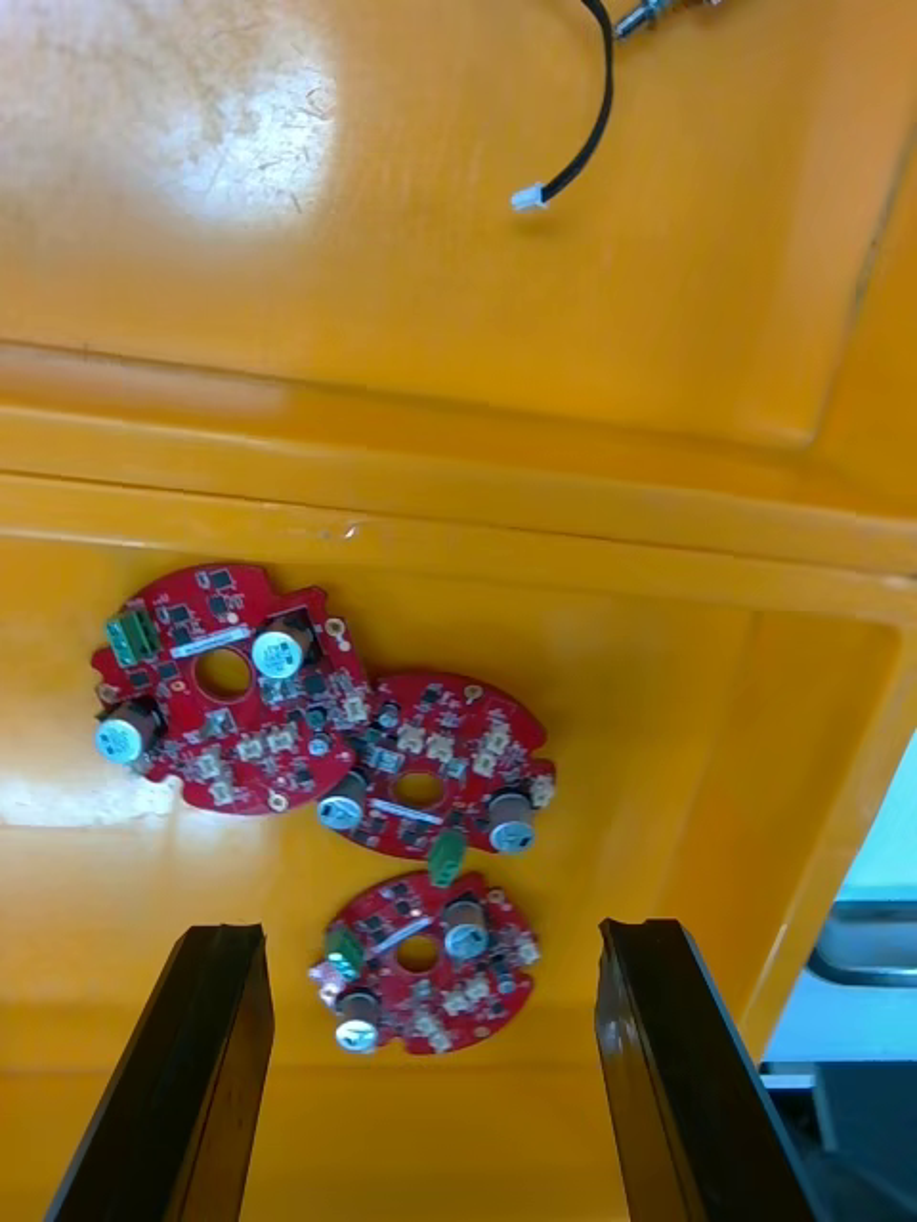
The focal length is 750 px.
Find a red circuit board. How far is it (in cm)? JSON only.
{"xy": [262, 749], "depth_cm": 25.2}
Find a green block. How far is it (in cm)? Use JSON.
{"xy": [447, 854], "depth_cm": 28.6}
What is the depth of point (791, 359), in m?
0.241
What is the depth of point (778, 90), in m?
0.211
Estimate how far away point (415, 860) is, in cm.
30.2
